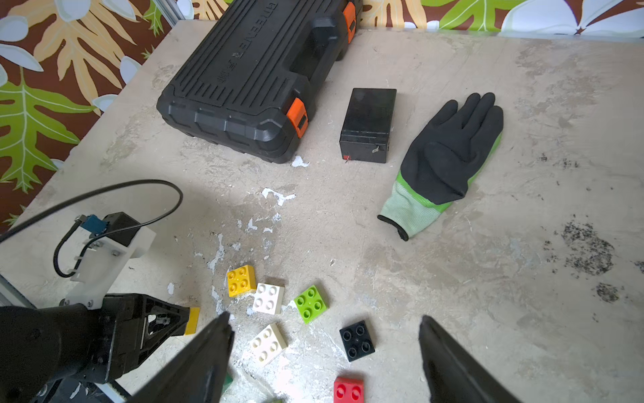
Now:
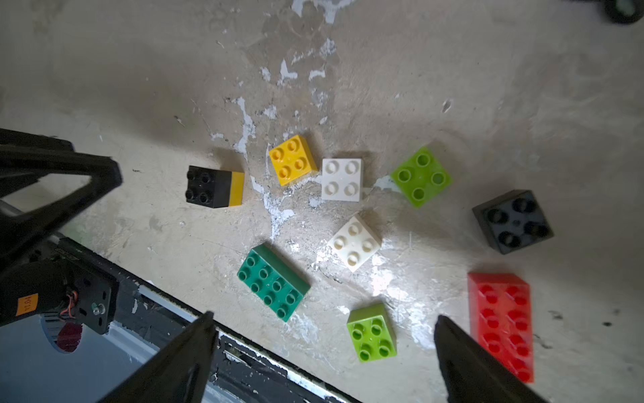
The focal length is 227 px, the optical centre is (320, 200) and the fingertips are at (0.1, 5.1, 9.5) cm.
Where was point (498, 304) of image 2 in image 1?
[345, 399]
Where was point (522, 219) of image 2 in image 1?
[359, 338]
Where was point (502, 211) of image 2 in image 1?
[350, 331]
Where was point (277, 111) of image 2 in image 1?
[240, 246]
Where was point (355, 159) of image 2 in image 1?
[275, 286]
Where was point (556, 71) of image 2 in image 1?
[383, 254]
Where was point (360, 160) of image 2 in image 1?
[279, 287]
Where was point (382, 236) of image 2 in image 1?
[288, 343]
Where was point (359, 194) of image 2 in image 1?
[274, 309]
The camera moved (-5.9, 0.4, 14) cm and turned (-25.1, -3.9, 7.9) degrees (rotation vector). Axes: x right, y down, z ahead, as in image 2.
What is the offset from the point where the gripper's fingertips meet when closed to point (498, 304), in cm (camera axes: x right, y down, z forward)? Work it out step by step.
Same point in image 1: (345, 399)
Lens distortion: small
Without the rotation = (345, 399) rotated by (25.1, 3.9, -7.9) degrees = (369, 262)
Disparity in x = 369 − 498 = -129 px
Pixels from centre = 369 − 320 = 49 px
Depth = (focal length × move right − pixels from centre × move ahead) / disparity = (227 × (-5.9) − 49 × 14) / (-129) = (-1339.3 − 686) / (-129) = -2025.3 / (-129) = 15.7 cm
Right of the camera ≈ 12.4 cm
Down from the camera ≈ 6.7 cm
Offset = (right, down, depth) − fingertips = (12.4, 6.7, 15.7) − (0.1, 5.1, 9.5) = (12.3, 1.6, 6.2) cm
Would closing now pinch that exact spot? no
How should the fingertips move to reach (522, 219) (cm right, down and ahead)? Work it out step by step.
Same point in image 1: (359, 338)
Lens distortion: small
Without the rotation = (359, 338) rotated by (25.1, 3.9, -7.9) degrees = (379, 219)
Disparity in x = 379 − 522 = -143 px
Pixels from centre = 379 − 320 = 59 px
Depth = (focal length × move right − pixels from centre × move ahead) / disparity = (227 × (-5.9) − 59 × 14) / (-143) = (-1339.3 − 826) / (-143) = -2165.3 / (-143) = 15.1 cm
Right of the camera = (x − centre x) × depth / focal length = (522 − 320) × 15.1 / 227 = 13.4 cm
Down from the camera = (y − centre y) × depth / focal length = (219 − 200) × 15.1 / 227 = 1.3 cm
Offset = (right, down, depth) − fingertips = (13.4, 1.3, 15.1) − (0.1, 5.1, 9.5) = (13.3, -3.8, 5.6) cm
Would closing now pinch that exact spot? no
